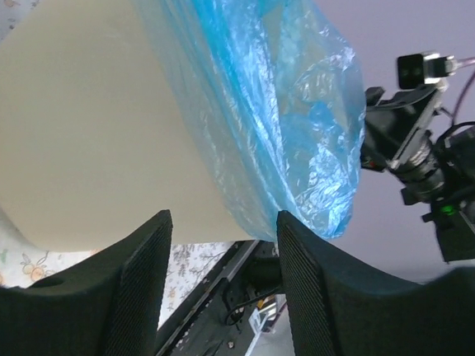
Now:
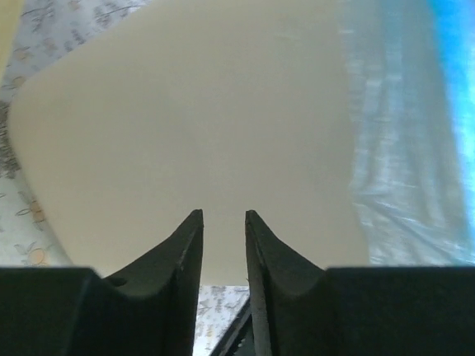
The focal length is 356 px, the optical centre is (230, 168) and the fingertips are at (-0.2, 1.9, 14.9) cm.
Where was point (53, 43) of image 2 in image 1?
out of view
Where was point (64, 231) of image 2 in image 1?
[11, 207]
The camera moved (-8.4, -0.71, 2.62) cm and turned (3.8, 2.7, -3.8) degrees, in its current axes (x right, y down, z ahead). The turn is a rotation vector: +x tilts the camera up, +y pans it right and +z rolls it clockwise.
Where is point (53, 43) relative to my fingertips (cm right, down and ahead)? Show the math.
In image 1: out of view, so can't triangulate
Depth by eye ~ 30.5 cm
Right of the camera ~ -15.3 cm
Down from the camera ~ -10.9 cm
From the fingertips = (right, down, depth) - fingertips = (-15.3, -10.9, 30.5) - (-0.2, 1.9, 14.9) = (-15.1, -12.8, 15.6) cm
Between the fingers? no
